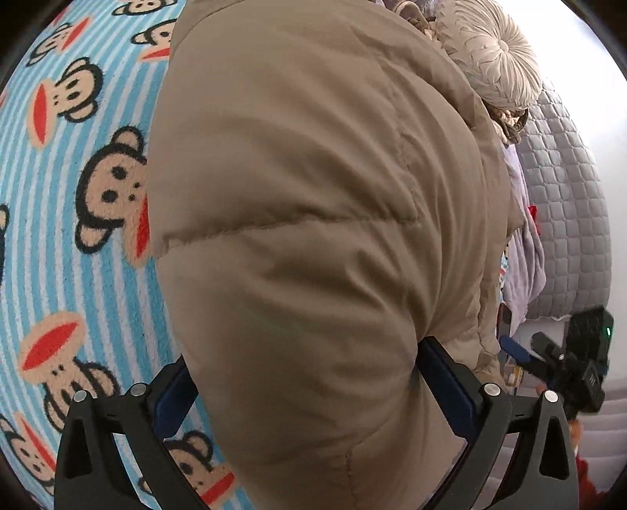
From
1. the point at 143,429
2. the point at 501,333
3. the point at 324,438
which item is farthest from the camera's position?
the point at 501,333

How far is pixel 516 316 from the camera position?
0.46 meters

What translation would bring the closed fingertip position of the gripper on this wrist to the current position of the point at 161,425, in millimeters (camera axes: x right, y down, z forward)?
(-49, 16, -77)

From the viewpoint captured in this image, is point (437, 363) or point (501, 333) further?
point (501, 333)

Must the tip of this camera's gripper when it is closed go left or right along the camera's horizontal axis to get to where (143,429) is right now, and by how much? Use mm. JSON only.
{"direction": "left", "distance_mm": 48}

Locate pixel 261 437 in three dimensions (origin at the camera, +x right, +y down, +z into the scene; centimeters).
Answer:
(-1.8, 5.7, 6.5)

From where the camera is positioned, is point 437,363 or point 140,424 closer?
point 140,424

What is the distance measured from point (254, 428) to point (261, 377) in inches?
0.88

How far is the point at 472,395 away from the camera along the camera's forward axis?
63 millimetres

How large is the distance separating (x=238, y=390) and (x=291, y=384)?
0.02 meters

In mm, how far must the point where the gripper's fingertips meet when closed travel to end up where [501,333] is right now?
491

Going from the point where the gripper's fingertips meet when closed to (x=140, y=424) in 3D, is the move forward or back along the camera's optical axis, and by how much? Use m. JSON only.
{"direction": "back", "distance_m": 0.086}

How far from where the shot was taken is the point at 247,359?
0.201 ft

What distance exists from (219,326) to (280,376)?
22 mm

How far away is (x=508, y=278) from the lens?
43.1cm

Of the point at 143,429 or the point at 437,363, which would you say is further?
the point at 437,363

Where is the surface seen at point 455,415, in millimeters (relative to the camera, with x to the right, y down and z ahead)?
(53, 56, 67)

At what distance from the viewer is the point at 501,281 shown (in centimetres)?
41.0

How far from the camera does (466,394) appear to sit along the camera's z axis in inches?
2.55

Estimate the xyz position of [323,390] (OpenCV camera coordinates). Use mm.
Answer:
(2, 37, 65)

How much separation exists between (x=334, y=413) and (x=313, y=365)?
0.068 feet

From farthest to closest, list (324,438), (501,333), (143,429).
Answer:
(501,333), (324,438), (143,429)

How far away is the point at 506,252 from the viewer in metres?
0.44

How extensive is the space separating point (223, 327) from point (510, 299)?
0.63m

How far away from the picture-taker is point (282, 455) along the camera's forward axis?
66 millimetres

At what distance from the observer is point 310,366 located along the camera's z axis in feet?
0.21

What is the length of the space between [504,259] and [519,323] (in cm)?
23.2
